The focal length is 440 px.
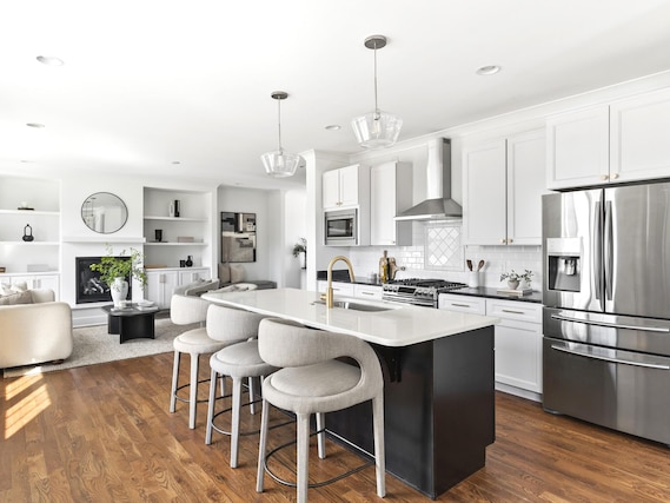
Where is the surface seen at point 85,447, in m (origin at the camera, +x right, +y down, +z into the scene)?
(-1.62, 1.27, 2.82)

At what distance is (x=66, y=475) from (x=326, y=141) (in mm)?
4038

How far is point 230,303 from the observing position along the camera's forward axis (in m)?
3.04

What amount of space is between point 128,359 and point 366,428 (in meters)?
3.49

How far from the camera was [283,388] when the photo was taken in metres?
2.10

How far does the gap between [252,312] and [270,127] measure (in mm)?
2416

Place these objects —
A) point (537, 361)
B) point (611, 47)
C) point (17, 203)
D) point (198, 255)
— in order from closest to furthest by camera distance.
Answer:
point (611, 47) → point (537, 361) → point (17, 203) → point (198, 255)

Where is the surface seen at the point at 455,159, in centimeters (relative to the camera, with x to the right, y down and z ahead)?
(130, -100, 478)

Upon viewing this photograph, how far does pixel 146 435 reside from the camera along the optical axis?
3.00m

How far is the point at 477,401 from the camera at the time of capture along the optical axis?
2489 millimetres

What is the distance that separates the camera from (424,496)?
227 cm

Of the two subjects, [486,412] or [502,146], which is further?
[502,146]

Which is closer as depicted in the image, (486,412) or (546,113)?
(486,412)

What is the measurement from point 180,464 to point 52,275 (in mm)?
5761

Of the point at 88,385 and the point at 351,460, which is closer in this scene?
the point at 351,460

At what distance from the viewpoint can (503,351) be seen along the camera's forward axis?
385 centimetres

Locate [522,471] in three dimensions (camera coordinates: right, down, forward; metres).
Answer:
(1.07, 1.26, 2.54)

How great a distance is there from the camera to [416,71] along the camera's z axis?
3171mm

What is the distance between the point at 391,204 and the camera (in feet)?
17.1

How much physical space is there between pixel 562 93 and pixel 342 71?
6.22ft

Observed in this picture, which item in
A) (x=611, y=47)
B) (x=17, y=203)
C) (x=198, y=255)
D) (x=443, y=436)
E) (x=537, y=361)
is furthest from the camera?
(x=198, y=255)

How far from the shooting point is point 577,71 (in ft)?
10.5

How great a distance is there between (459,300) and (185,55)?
3.03m
